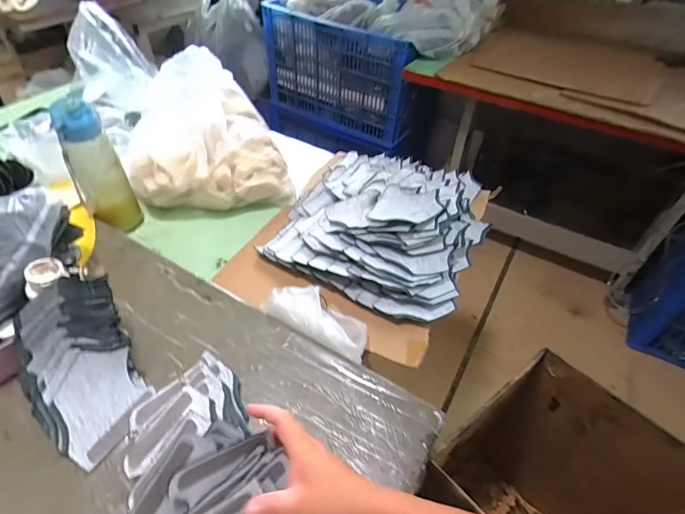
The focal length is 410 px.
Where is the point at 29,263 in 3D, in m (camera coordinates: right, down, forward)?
(-0.392, 0.008, 0.511)

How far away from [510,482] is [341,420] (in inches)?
29.77

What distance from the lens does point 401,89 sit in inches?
57.35

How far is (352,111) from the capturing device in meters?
1.668

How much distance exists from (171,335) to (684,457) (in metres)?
0.774

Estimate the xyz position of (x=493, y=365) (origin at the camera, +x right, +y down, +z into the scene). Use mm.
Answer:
(561, 404, 1520)

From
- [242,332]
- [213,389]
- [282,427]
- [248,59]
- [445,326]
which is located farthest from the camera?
[248,59]

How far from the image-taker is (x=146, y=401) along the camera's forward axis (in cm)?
49.5

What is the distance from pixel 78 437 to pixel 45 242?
0.825 feet

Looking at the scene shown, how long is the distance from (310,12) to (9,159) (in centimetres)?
121.9

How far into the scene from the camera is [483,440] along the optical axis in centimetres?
102.9

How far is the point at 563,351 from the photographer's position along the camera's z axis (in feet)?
5.589

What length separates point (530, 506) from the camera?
0.988 meters

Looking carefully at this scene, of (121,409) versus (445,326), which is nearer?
(121,409)

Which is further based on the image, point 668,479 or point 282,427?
point 668,479

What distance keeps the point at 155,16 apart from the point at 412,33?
1224mm

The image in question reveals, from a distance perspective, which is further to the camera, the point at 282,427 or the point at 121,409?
the point at 121,409

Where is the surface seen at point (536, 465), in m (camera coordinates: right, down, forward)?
(0.432, 0.463, 0.906)

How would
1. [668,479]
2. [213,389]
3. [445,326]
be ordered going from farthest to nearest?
[445,326] → [668,479] → [213,389]

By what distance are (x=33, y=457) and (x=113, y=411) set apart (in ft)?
0.306

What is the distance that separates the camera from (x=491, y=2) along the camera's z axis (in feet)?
4.797

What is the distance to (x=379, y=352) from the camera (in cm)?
60.0

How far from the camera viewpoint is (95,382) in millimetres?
488
